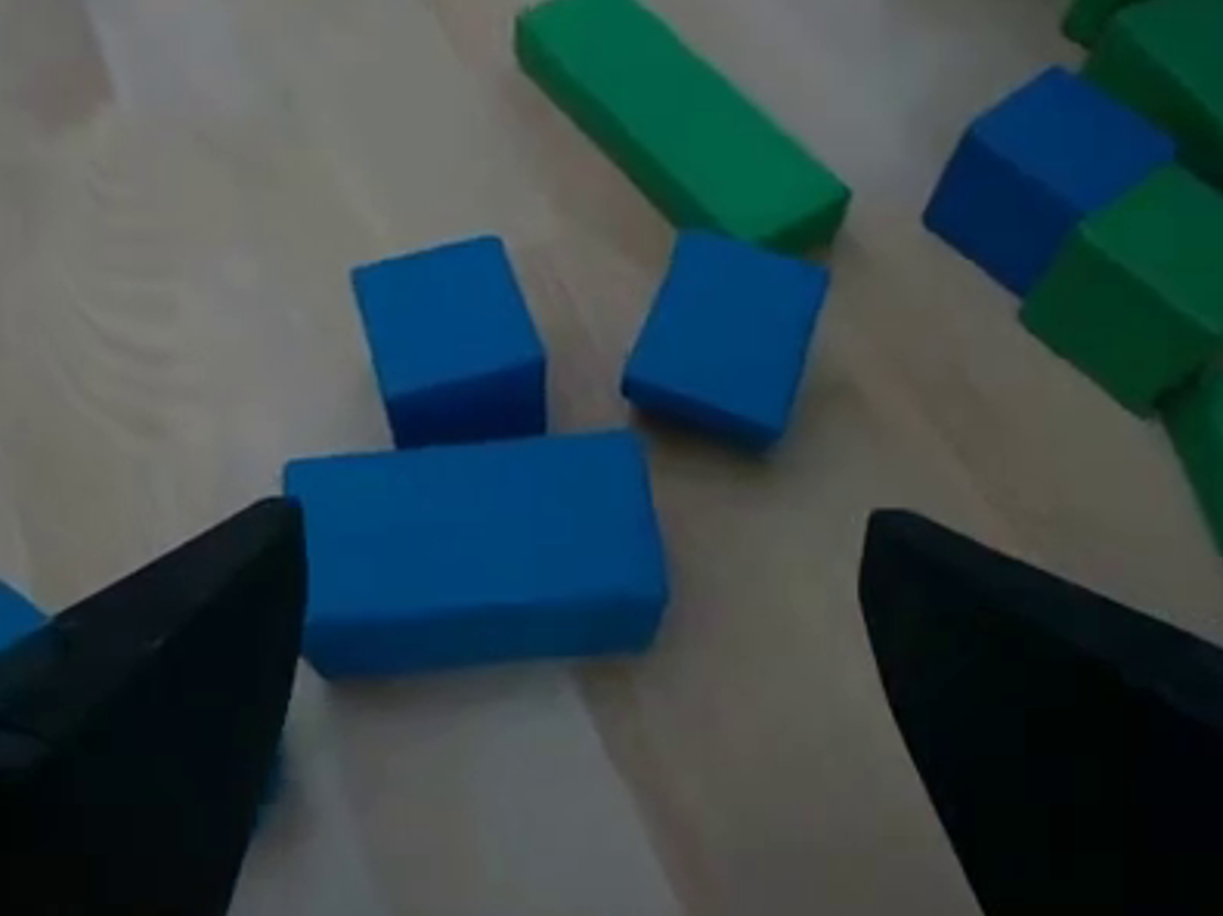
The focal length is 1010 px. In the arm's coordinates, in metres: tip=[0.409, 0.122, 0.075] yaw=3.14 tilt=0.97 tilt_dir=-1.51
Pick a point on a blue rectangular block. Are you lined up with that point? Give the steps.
Blue rectangular block: pixel (475, 552)
Where the gripper would land, going straight down: (589, 730)
Error right in the picture ≈ -0.016 m
Error up in the picture ≈ 0.020 m
Picture right, in the arm's axes = (cos(yaw), sin(yaw)) = (cos(3.14), sin(3.14)) = (-1.000, 0.002)
Picture up, in the arm's axes = (-sin(yaw), cos(yaw)) = (-0.002, -1.000)
Move = error right × picture right + error up × picture up = -0.016 × (-1.000, 0.002) + 0.020 × (-0.002, -1.000) = (0.016, -0.020) m
New position = tip + move = (0.409, 0.122) + (0.016, -0.020) = (0.425, 0.102) m
Length of the move = √(0.016² + (-0.020)²) = 0.026 m
Lined up (within 0.02 m)? 0.026 ≥ 0.02, so no
